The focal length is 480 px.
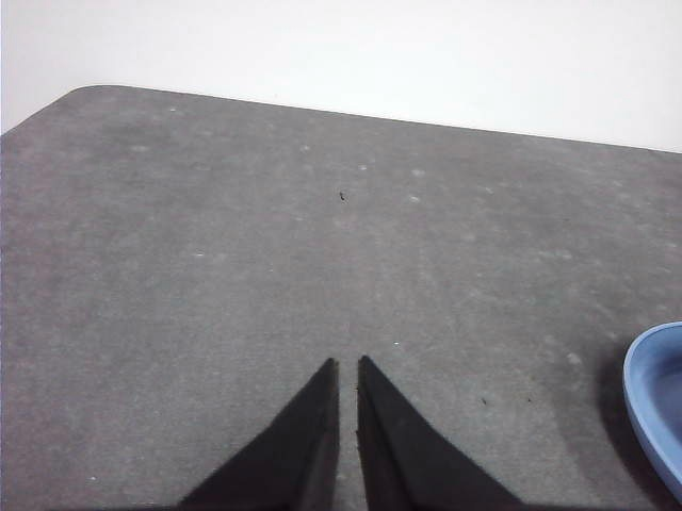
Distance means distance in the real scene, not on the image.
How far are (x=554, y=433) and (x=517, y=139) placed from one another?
54.6 centimetres

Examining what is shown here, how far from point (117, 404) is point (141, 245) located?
0.147 metres

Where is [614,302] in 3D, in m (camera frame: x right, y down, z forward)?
(0.212, 0.037, 0.390)

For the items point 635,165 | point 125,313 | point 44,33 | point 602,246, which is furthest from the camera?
point 635,165

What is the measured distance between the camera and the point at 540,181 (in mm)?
594

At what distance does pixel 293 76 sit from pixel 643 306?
0.513 metres

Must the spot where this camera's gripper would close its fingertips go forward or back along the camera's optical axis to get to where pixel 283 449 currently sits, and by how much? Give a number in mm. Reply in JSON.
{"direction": "back", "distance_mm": 43}

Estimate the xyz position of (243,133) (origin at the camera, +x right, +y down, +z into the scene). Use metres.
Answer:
(-0.127, -0.148, 0.585)

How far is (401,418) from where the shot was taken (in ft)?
0.293

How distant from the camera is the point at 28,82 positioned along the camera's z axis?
65.1 centimetres

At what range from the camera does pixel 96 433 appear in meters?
0.230

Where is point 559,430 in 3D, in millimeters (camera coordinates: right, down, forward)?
(118, 98, 272)

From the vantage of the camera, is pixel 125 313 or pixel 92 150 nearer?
pixel 125 313

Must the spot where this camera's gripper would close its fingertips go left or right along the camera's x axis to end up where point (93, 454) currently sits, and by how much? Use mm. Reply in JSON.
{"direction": "left", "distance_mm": 117}

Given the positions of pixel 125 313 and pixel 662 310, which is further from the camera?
pixel 662 310

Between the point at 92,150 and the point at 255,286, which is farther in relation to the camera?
the point at 92,150

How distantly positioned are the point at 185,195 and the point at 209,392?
230 millimetres

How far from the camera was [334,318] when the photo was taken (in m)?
0.323

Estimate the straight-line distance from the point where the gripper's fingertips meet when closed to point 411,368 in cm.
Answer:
18.0

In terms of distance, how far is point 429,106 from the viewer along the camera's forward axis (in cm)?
71.5

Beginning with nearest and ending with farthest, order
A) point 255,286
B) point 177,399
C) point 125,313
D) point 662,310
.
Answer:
point 177,399 < point 125,313 < point 255,286 < point 662,310

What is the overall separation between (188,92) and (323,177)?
11.63 inches

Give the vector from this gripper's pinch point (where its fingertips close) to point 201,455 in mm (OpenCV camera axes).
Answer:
(-70, 64, 106)

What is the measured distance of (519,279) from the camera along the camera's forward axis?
399mm

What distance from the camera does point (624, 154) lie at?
0.737 metres

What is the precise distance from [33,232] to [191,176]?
15.0cm

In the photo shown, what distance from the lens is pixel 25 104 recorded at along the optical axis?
2.185ft
